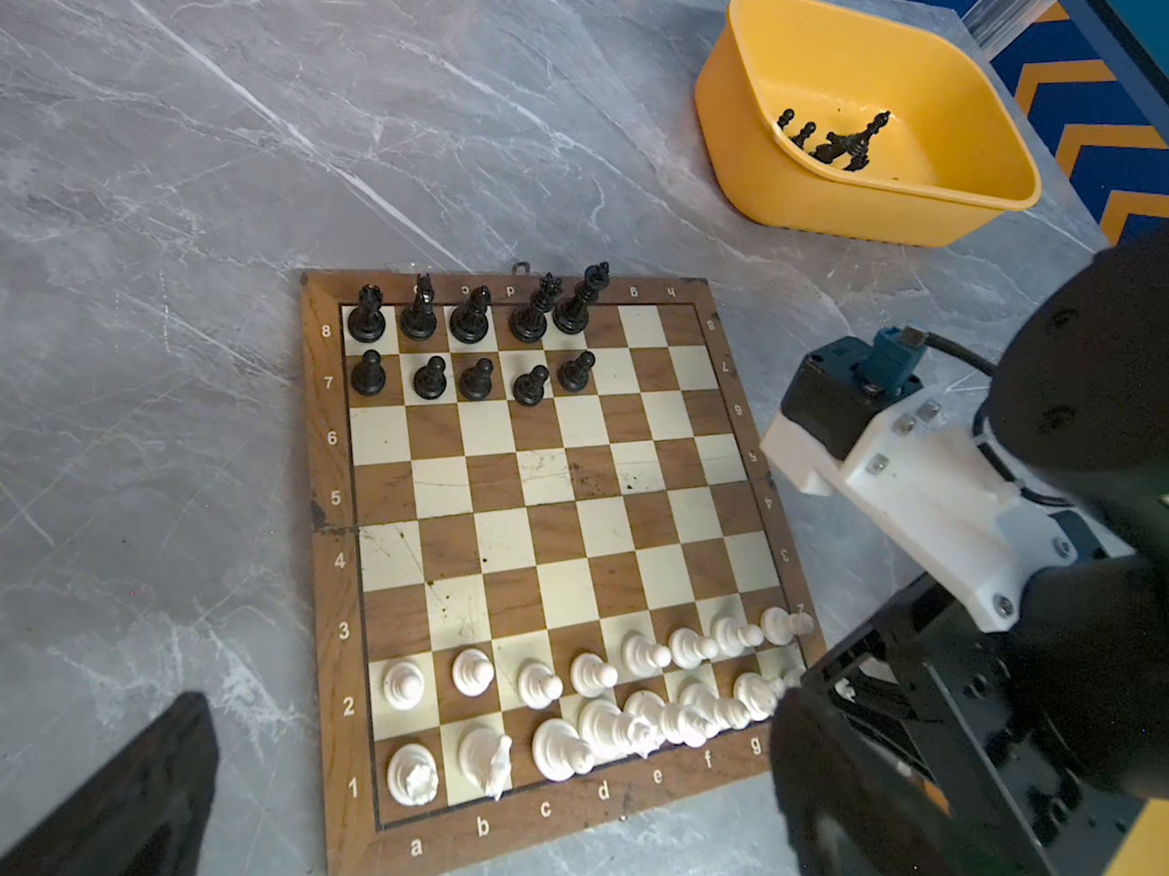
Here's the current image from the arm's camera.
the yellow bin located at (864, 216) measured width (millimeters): 259
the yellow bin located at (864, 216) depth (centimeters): 41.0
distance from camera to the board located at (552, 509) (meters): 0.281
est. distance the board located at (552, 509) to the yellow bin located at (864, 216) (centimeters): 30.9
